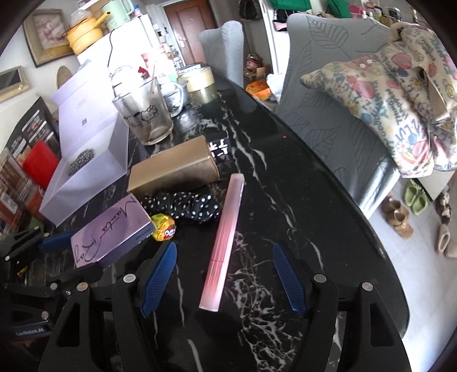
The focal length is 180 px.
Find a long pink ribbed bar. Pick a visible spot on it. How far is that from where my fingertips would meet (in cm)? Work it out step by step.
Where the fingertips would meet: at (226, 244), depth ≈ 12.9 cm
Long pink ribbed bar: at (213, 288), depth ≈ 12.0 cm
Ahead = object depth - fingertip depth = 12.0 - 12.9 = -0.9 cm
Right of the fingertips ≈ -1.0 cm
Down from the fingertips ≈ 3.4 cm
Distance = √(ahead² + right² + down²) = √((-0.9)² + (-1.0)² + 3.4²) = 3.7 cm
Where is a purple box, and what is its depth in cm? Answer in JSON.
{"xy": [119, 229], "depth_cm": 13.1}
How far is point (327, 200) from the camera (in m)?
0.152
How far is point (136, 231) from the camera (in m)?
0.131
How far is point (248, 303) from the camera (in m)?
0.117
